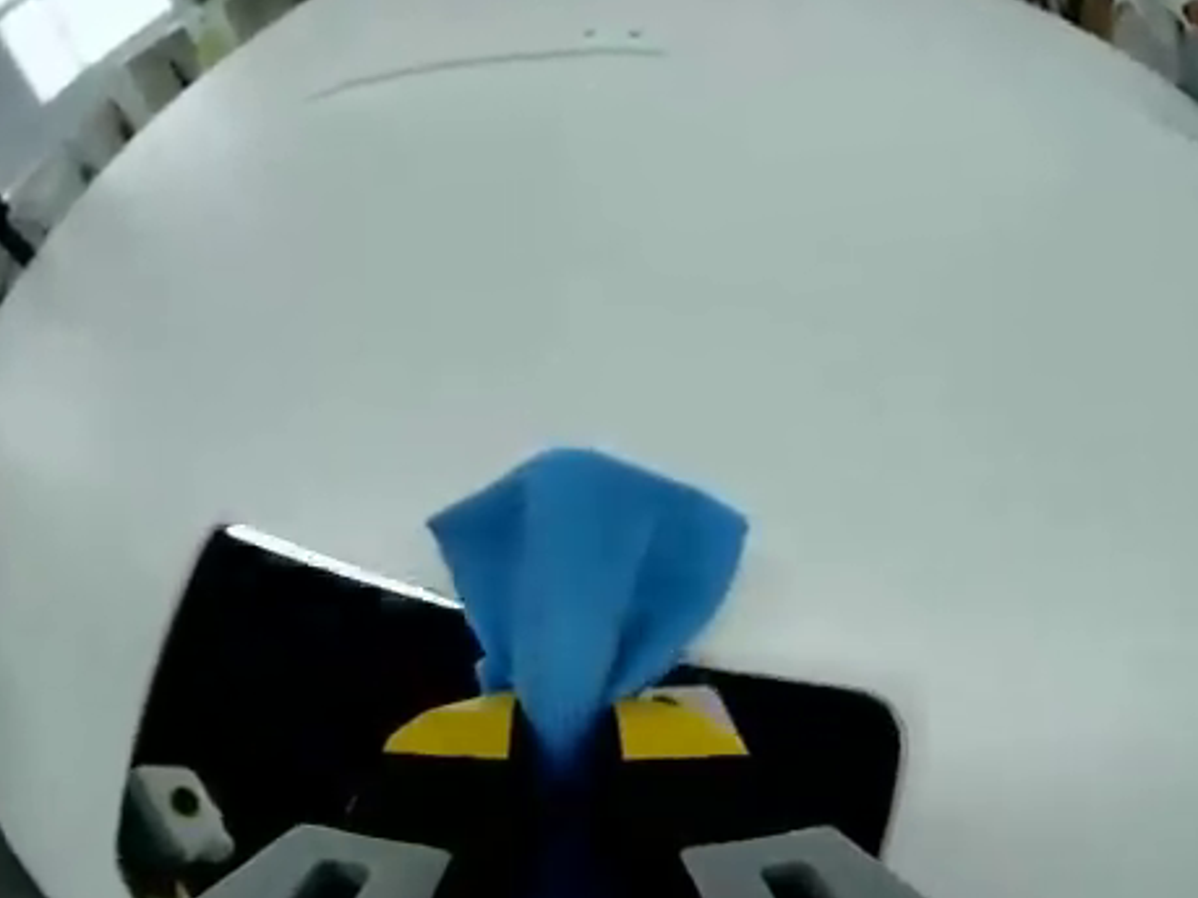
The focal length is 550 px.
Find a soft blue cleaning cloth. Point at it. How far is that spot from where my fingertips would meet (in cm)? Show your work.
Where the fingertips would meet: at (583, 678), depth ~ 12.8 cm
Soft blue cleaning cloth: at (591, 565), depth ~ 10.8 cm
Forward = object depth - fingertip depth = 10.8 - 12.8 = -2.0 cm
Right of the fingertips ~ -0.1 cm
Down from the fingertips ~ -3.3 cm
Total distance = sqrt(forward**2 + right**2 + down**2) = sqrt((-2.0)**2 + (-0.1)**2 + (-3.3)**2) = 3.9 cm
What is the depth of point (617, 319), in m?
0.187
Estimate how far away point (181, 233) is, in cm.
31.0
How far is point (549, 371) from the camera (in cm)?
18.3
